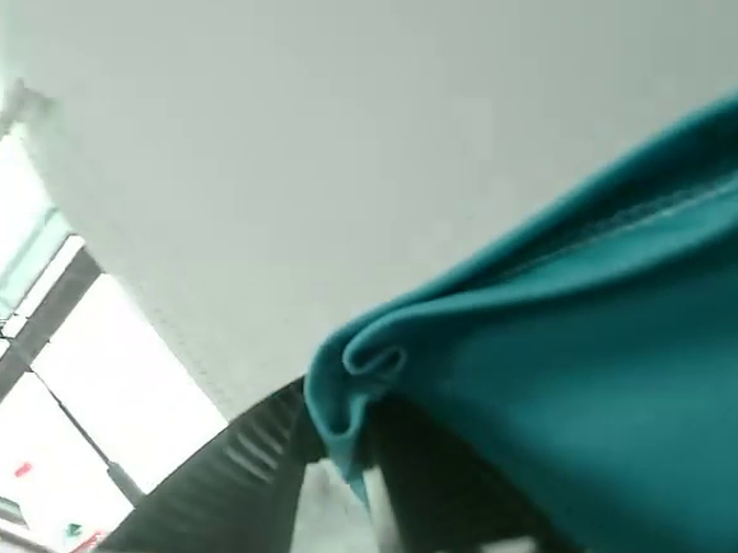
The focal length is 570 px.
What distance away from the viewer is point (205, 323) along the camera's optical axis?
325mm

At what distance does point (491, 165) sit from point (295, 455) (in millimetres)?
157

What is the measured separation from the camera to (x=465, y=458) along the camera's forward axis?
4.04 inches

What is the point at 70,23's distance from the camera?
309mm

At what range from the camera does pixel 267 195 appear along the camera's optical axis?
28.5cm

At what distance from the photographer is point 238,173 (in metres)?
0.29

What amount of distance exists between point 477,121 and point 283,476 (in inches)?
6.75

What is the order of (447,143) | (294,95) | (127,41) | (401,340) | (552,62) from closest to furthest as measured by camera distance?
(401,340), (552,62), (447,143), (294,95), (127,41)

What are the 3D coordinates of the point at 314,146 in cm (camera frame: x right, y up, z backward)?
(-2.5, 6.0, -26.6)

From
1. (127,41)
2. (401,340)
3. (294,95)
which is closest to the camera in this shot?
(401,340)

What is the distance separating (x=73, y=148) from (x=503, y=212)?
0.25 meters

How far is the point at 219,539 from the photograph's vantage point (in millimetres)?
81

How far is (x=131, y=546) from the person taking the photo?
0.08 meters

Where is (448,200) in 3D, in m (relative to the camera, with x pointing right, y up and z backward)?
(0.033, 0.032, -0.240)

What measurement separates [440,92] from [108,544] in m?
0.20

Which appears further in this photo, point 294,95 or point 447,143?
point 294,95

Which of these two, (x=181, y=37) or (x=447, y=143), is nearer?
(x=447, y=143)

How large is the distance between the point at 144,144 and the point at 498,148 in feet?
0.63

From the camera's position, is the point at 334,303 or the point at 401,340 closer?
the point at 401,340

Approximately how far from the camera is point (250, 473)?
0.10 m

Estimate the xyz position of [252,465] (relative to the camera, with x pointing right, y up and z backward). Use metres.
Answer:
(-0.020, -0.032, -0.098)

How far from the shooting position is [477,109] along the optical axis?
226 millimetres

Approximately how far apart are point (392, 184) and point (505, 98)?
0.06 metres
